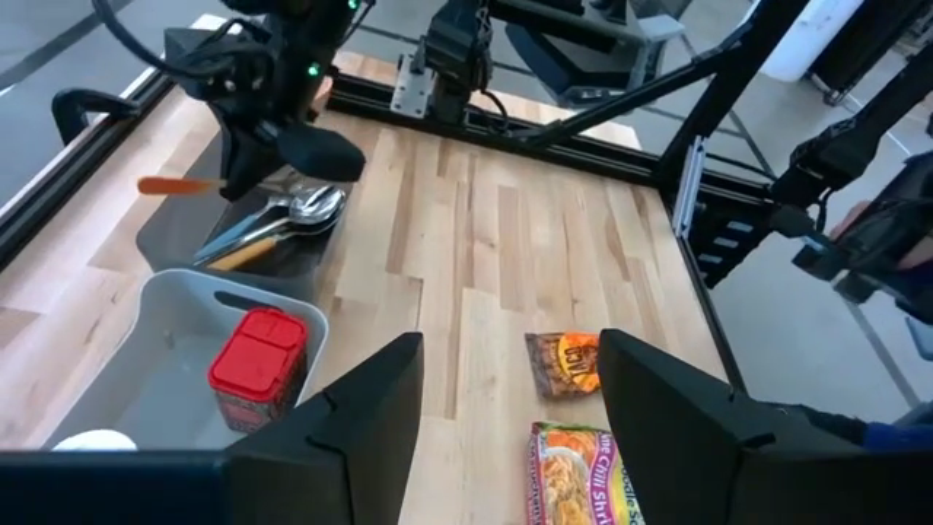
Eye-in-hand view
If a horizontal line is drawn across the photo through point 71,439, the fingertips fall above it.
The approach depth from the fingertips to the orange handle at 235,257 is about 31.2 cm.
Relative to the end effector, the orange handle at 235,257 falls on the left.
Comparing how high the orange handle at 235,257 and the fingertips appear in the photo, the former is higher.
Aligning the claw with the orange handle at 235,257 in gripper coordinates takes 22.8 cm to the left and 8.4 cm down.
